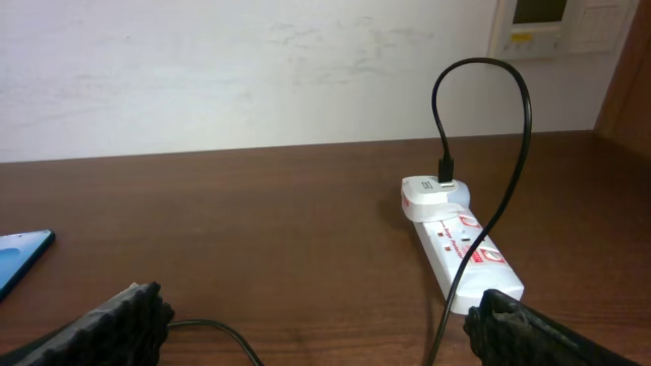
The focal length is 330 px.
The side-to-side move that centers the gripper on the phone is 346 mm to the left.
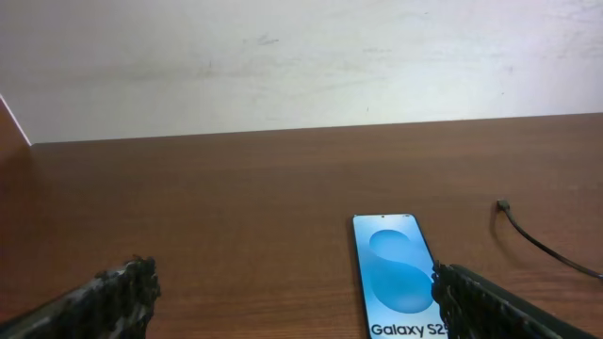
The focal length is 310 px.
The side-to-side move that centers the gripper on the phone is 95 mm to the right.
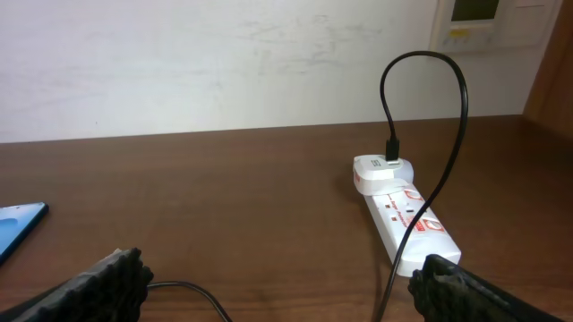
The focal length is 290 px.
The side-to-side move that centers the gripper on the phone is 347 mm to the left.
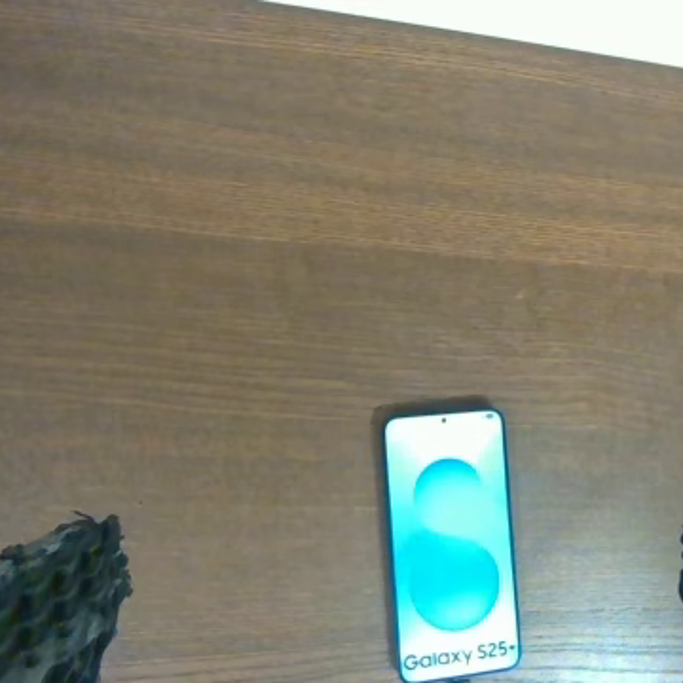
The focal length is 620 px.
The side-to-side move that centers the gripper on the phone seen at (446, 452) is 17 mm to the right.
